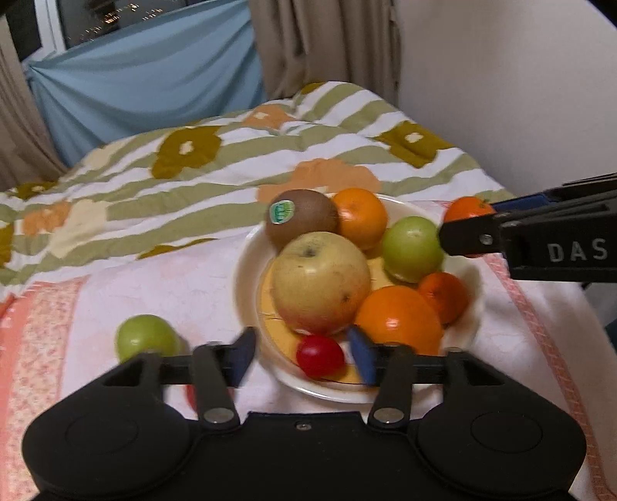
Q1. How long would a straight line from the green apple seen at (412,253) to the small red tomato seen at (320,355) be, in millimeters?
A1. 103 millimeters

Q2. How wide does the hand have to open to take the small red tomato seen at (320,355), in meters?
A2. 0.029 meters

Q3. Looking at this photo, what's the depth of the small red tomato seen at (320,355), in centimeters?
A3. 17.5 centimeters

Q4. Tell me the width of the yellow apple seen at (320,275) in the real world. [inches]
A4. 2.6 inches

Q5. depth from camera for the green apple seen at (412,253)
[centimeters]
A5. 20.7 centimeters

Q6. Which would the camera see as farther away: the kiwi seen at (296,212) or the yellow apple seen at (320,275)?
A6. the kiwi

